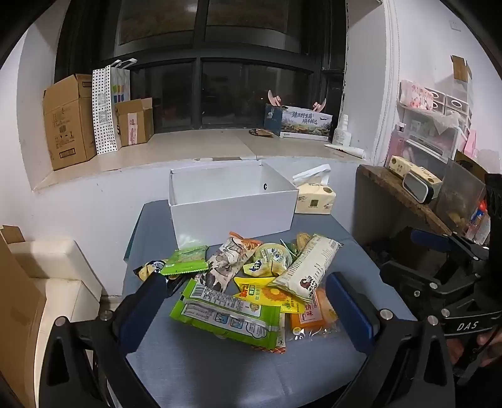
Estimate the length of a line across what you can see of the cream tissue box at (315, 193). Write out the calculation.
True size ≈ 9.1 cm
Edge pixels: (314, 213), (317, 183)
Size in pixels = √((317 - 314)² + (213 - 183)²) = 30 px
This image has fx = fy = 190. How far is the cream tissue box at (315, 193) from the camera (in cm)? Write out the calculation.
Depth = focal length · true size / size in pixels = 190 · 9.1 / 30 = 57.6 cm
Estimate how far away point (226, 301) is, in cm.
26.7
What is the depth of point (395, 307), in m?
0.298
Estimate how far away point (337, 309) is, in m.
0.092
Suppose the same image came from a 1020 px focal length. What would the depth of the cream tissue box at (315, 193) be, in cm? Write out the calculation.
Depth = focal length · true size / size in pixels = 1020 · 9.1 / 30 = 309.4 cm
